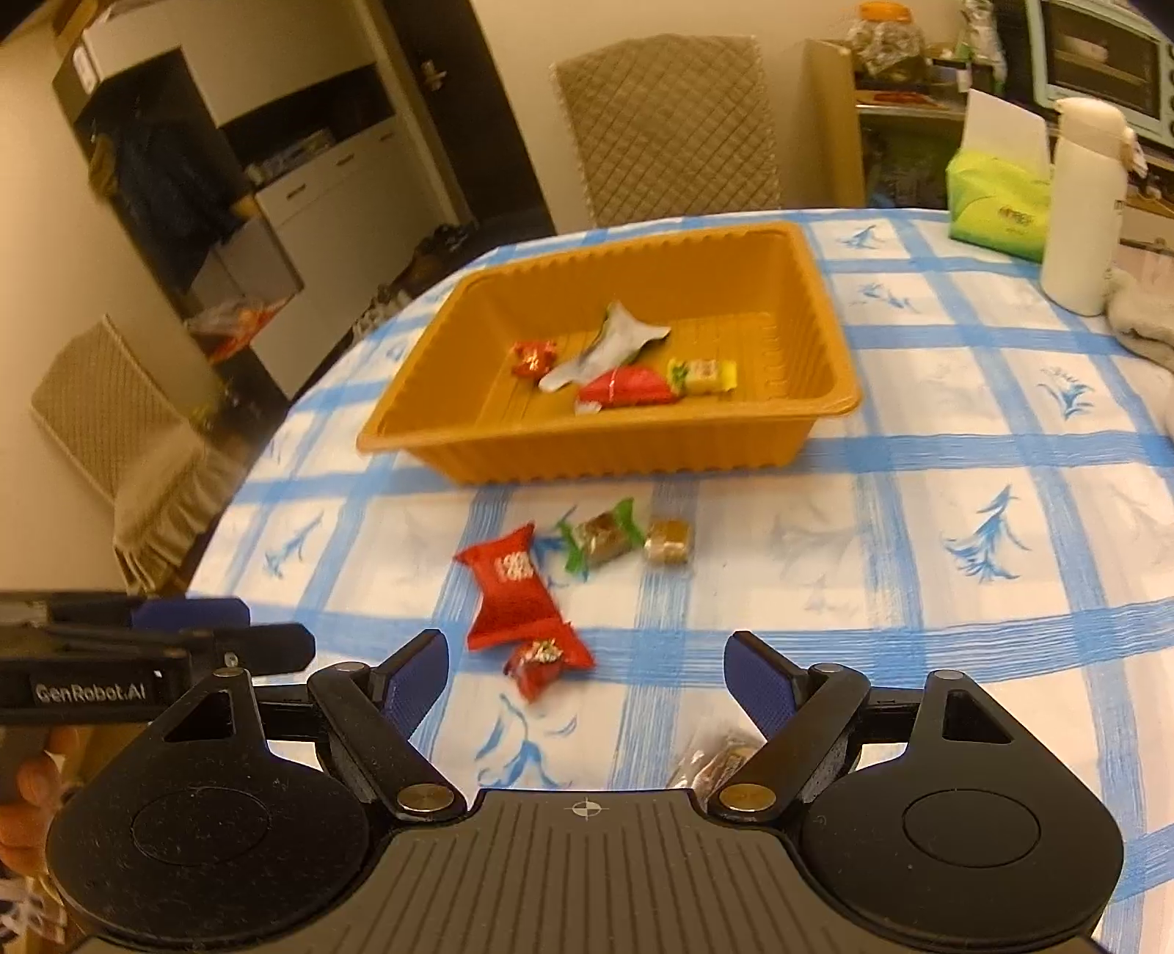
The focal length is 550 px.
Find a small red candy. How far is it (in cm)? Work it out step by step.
Position in the image: (625, 385)
Edges: (579, 390), (668, 383)
Apparent span = sqrt((668 - 579)^2 + (390 - 383)^2) = 89 px
Real span: about 5.1 cm
Distance = focal length * real span / apparent span = 550 * 5.1 / 89 = 31.5 cm
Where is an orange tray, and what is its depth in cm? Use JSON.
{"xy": [739, 293], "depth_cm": 38.0}
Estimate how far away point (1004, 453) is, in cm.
25.1
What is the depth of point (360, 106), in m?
2.164
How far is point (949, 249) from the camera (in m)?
0.394
